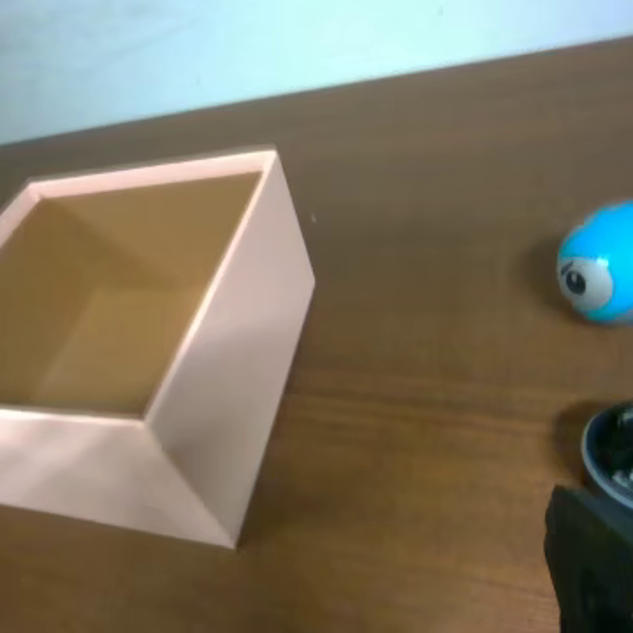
Input: What left-right shift would put the TCP in line with the blue ball at (630,254)? [mm]
Output: 178mm right
Input: What is the forward (approach-axis) distance from the jaw tips to the blue ball at (630,254)? [mm]
Output: about 179mm
